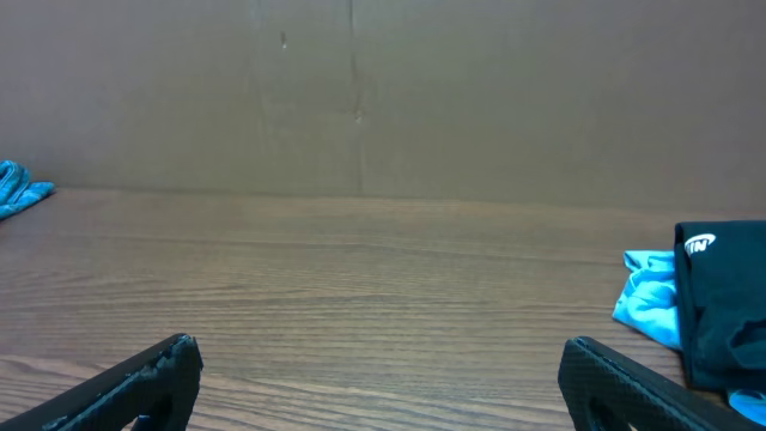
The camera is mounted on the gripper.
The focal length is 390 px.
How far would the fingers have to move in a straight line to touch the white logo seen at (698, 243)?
389 millimetres.
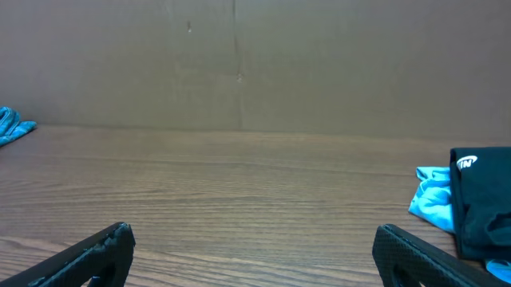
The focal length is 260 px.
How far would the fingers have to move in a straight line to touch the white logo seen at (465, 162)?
389 millimetres.
